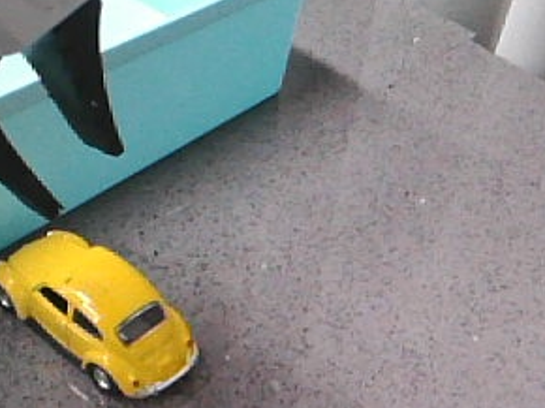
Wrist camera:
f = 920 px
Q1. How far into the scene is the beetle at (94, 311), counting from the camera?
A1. About 41.6 cm from the camera.

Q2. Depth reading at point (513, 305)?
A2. Maybe 49.6 cm.

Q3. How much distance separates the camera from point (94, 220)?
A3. The depth is 51.2 cm.

